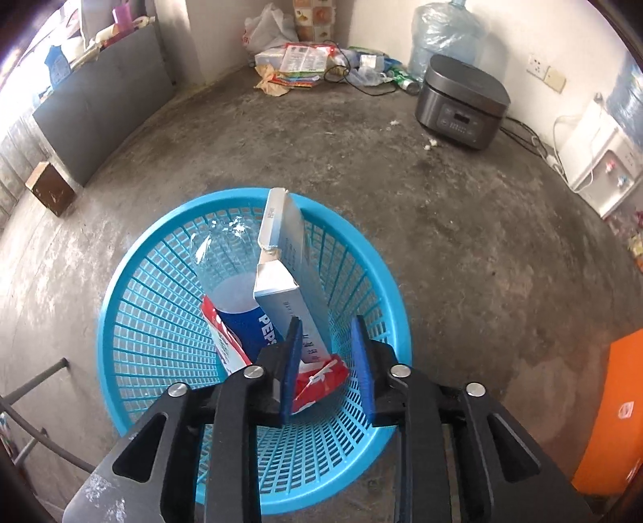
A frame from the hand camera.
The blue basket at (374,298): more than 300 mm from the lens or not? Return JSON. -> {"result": false}
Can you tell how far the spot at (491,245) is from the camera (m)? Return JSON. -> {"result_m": 0.422}
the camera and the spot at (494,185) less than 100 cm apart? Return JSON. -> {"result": true}
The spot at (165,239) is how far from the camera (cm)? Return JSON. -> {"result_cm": 19.8}
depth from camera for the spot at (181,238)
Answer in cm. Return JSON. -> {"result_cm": 20.3}
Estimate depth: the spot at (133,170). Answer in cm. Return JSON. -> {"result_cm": 51.6}
